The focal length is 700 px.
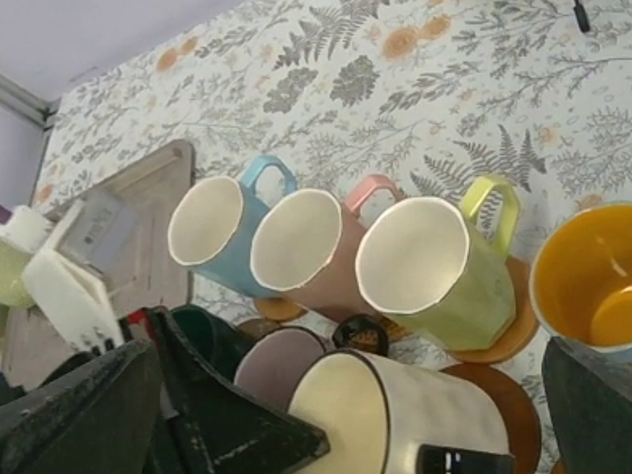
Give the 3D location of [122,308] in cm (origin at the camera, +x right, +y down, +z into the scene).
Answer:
(-21.7, 8.1, 79.8)

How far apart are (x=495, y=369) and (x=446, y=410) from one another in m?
0.186

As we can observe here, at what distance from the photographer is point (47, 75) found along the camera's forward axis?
110.1 centimetres

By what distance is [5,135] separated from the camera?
1.121 meters

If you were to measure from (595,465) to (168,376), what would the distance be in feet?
0.748

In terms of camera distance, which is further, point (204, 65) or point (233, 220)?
point (204, 65)

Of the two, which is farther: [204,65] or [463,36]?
[204,65]

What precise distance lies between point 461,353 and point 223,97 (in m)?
0.480

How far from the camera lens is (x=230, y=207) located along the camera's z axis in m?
0.583

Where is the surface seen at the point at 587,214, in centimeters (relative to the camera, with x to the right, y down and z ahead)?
(15.1, -1.2, 38.0)

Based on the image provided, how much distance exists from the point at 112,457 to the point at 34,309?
84.6 cm

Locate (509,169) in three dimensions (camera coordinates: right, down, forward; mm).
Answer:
(161, -56, 575)

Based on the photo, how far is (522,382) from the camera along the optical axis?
489mm

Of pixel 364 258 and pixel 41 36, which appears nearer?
pixel 364 258

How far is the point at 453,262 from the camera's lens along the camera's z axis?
1.438 feet

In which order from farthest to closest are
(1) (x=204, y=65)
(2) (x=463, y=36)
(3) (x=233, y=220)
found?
1. (1) (x=204, y=65)
2. (2) (x=463, y=36)
3. (3) (x=233, y=220)

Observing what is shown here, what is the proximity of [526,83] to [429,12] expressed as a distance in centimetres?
15.9

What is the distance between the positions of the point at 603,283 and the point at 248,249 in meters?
0.272

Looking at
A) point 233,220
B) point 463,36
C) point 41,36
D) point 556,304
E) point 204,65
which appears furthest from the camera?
point 41,36

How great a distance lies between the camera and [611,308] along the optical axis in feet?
1.483

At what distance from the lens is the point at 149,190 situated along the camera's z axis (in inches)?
34.06

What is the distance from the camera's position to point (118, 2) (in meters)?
0.966

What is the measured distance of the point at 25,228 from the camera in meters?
0.323
